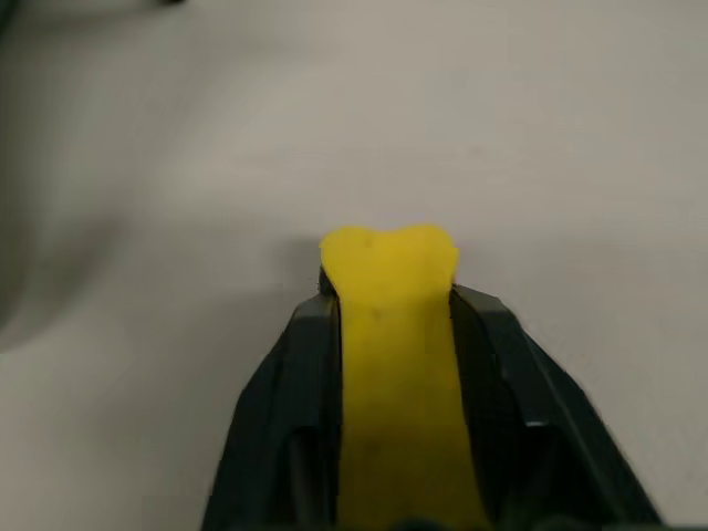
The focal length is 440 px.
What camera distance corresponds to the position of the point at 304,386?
0.214 ft

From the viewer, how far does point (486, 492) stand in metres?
0.07

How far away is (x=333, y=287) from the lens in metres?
0.10

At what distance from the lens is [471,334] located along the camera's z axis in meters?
0.08

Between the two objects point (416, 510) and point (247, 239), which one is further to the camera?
point (247, 239)

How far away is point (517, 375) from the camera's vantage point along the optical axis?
6.6 centimetres

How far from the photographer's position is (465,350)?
0.08 m

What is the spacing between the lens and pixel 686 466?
97mm

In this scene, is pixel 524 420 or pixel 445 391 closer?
pixel 524 420

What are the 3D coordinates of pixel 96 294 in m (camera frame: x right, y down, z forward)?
(-0.062, 0.007, 0.107)

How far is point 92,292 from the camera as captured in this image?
108mm

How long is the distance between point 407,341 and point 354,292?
16mm

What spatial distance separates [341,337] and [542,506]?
0.148ft

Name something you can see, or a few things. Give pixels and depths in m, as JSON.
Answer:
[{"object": "yellow eraser", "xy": [393, 333], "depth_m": 0.090}]

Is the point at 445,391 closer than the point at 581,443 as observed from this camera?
No

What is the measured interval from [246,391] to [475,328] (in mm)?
41

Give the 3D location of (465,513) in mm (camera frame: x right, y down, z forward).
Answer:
(20, 43, 75)
